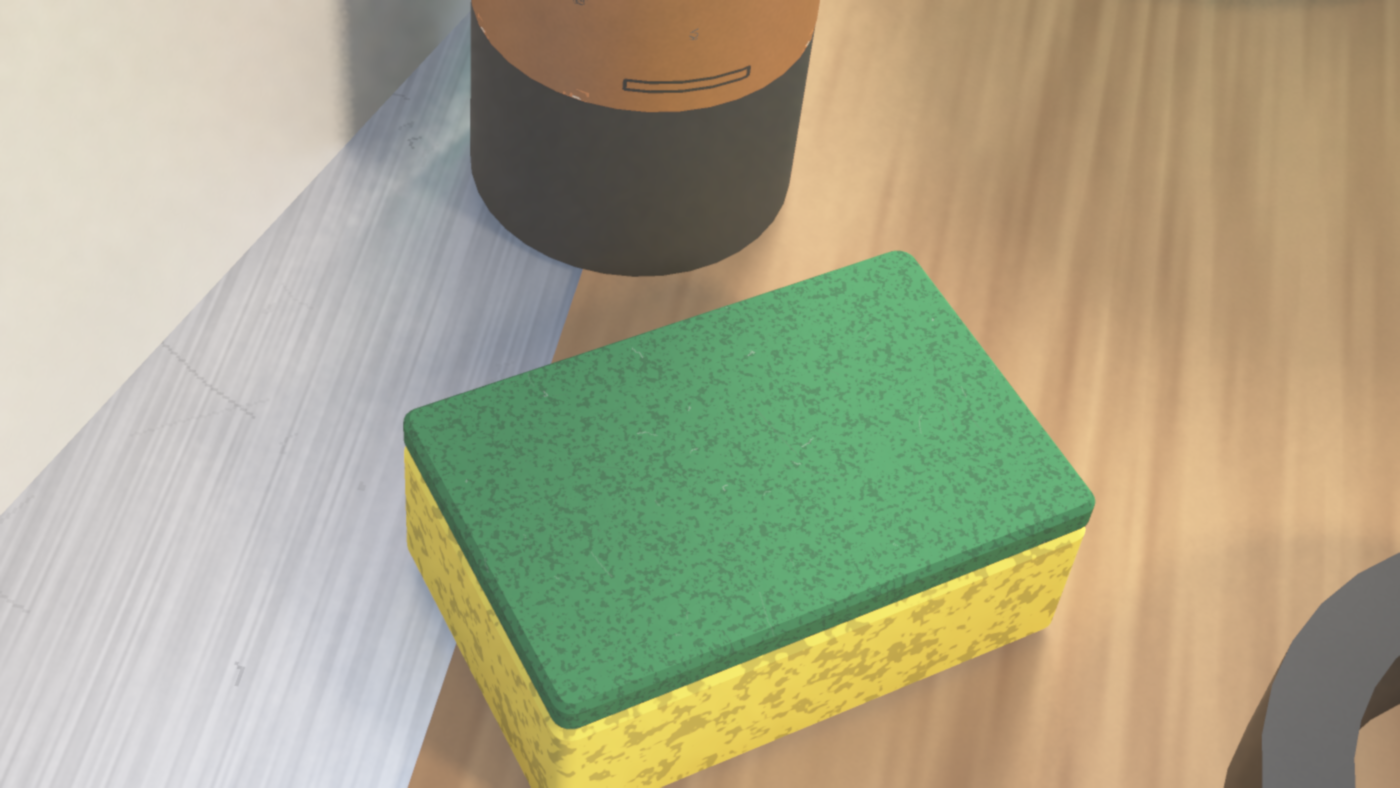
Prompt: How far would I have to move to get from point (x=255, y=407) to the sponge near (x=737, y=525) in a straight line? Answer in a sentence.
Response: Going straight from point (x=255, y=407) to the sponge near (x=737, y=525) covers 9.6 centimetres.

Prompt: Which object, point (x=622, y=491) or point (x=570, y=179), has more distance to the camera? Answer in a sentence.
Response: Of point (x=622, y=491) and point (x=570, y=179), the more remote from the camera is point (x=570, y=179).

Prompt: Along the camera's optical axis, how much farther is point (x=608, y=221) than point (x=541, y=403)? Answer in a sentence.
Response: Subtracting the depth of point (x=541, y=403) from that of point (x=608, y=221) gives 5.3 centimetres.

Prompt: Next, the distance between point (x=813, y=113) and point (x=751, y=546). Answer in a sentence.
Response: The segment joining point (x=813, y=113) and point (x=751, y=546) has a length of 13.3 centimetres.

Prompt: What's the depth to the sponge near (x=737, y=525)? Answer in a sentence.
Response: The image puts the sponge near (x=737, y=525) at a depth of 31.3 centimetres.

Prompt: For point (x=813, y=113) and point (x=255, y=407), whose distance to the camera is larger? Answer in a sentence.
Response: When point (x=813, y=113) and point (x=255, y=407) are compared by camera distance, the farther is point (x=813, y=113).

